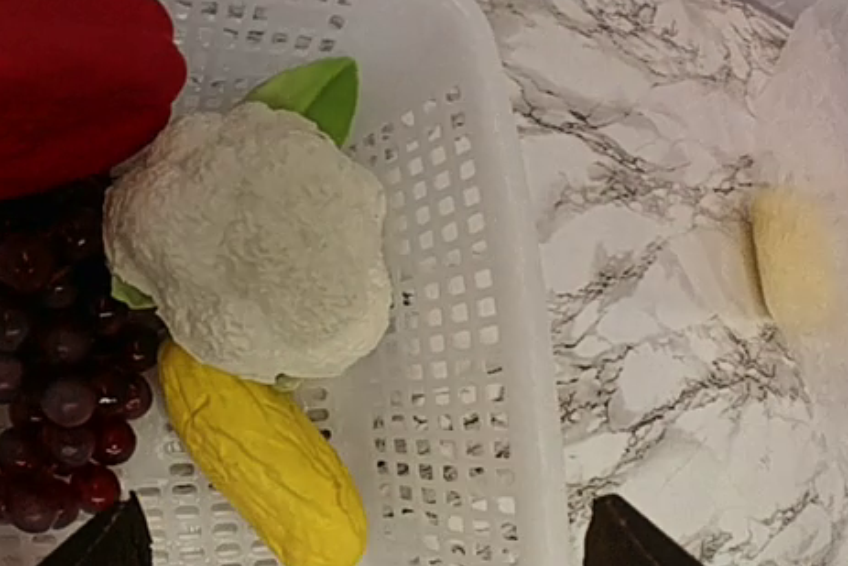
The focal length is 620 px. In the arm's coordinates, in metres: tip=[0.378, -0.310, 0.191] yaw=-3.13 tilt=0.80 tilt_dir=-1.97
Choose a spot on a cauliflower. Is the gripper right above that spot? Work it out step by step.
Cauliflower: at (244, 222)
Where the gripper would land: (231, 461)
Gap right in the picture ≈ -0.005 m (as if seen from straight overhead; perspective puts the point's pixel right of the landing spot)
Gap up in the picture ≈ 0.078 m
Picture right, in the arm's axes = (cos(yaw), sin(yaw)) = (cos(-3.13), sin(-3.13)) = (-1.000, -0.012)
Picture up, in the arm's axes = (-sin(yaw), cos(yaw)) = (0.012, -1.000)
Move = gap right * picture right + gap up * picture up = -0.005 * (-1.000, -0.012) + 0.078 * (0.012, -1.000) = (0.006, -0.078) m
New position = tip + move = (0.378, -0.310) + (0.006, -0.078) = (0.384, -0.388) m
Length of the move = sqrt(0.006^2 + (-0.078)^2) = 0.078 m
Lined up (within 0.02 m)? 0.078 >= 0.02, so no
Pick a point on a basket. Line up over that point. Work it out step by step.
Basket: at (444, 424)
Where the gripper would land: (231, 461)
Gap right in the picture ≈ 0.078 m
Gap up in the picture ≈ 0.013 m
Picture right, in the arm's axes = (cos(yaw), sin(yaw)) = (cos(-3.13), sin(-3.13)) = (-1.000, -0.012)
Picture up, in the arm's axes = (-sin(yaw), cos(yaw)) = (0.012, -1.000)
Move = gap right * picture right + gap up * picture up = 0.078 * (-1.000, -0.012) + 0.013 * (0.012, -1.000) = (-0.078, -0.014) m
New position = tip + move = (0.378, -0.310) + (-0.078, -0.014) = (0.300, -0.324) m
Length of the move = sqrt((-0.078)^2 + (-0.014)^2) = 0.079 m
Lined up to begin with (within 0.02 m)? 0.079 >= 0.02, so no
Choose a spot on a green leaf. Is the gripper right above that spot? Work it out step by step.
Green leaf: at (321, 88)
Where the gripper would land: (231, 461)
Gap right in the picture ≈ 0.034 m
Gap up in the picture ≈ 0.153 m
Picture right, in the arm's axes = (cos(yaw), sin(yaw)) = (cos(-3.13), sin(-3.13)) = (-1.000, -0.012)
Picture up, in the arm's axes = (-sin(yaw), cos(yaw)) = (0.012, -1.000)
Move = gap right * picture right + gap up * picture up = 0.034 * (-1.000, -0.012) + 0.153 * (0.012, -1.000) = (-0.032, -0.153) m
New position = tip + move = (0.378, -0.310) + (-0.032, -0.153) = (0.346, -0.463) m
Length of the move = sqrt((-0.032)^2 + (-0.153)^2) = 0.156 m
Lined up (within 0.02 m)? 0.156 >= 0.02, so no
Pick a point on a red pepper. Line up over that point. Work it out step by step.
Red pepper: at (52, 61)
Where the gripper would land: (231, 461)
Gap right in the picture ≈ -0.070 m
Gap up in the picture ≈ 0.116 m
Picture right, in the arm's axes = (cos(yaw), sin(yaw)) = (cos(-3.13), sin(-3.13)) = (-1.000, -0.012)
Picture up, in the arm's axes = (-sin(yaw), cos(yaw)) = (0.012, -1.000)
Move = gap right * picture right + gap up * picture up = -0.070 * (-1.000, -0.012) + 0.116 * (0.012, -1.000) = (0.071, -0.115) m
New position = tip + move = (0.378, -0.310) + (0.071, -0.115) = (0.449, -0.425) m
Length of the move = sqrt(0.071^2 + (-0.115)^2) = 0.135 m
Lined up to begin with (within 0.02 m)? 0.135 >= 0.02, so no
